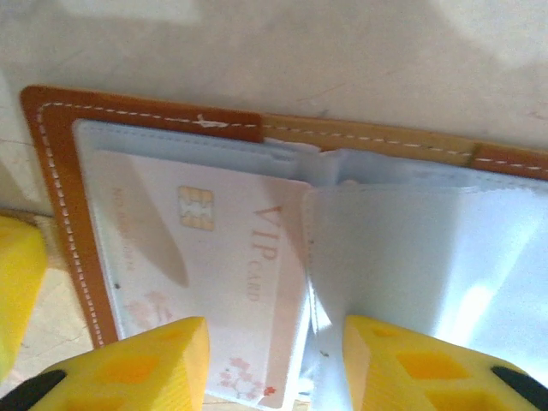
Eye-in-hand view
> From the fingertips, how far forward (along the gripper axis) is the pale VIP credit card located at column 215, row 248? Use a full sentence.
Along where the gripper points, the separation between its tips and the pale VIP credit card located at column 215, row 248 is 8 millimetres.
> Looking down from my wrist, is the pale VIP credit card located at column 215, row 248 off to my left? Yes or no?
Yes
